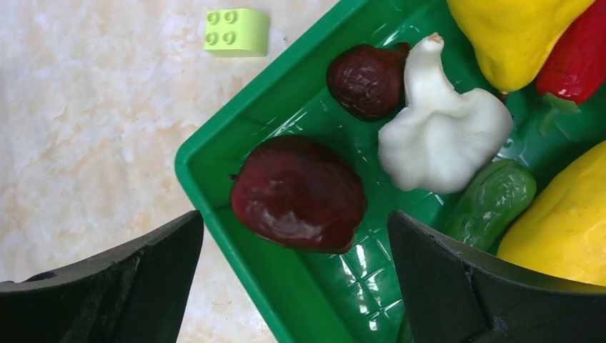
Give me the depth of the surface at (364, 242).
23.4 centimetres

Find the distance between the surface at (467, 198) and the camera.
18.7 centimetres

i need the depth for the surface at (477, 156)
18.8 centimetres

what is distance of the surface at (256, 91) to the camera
19.1 centimetres

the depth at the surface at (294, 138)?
19.8 centimetres

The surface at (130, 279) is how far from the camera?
8.4 centimetres

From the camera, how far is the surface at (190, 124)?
28.1 centimetres

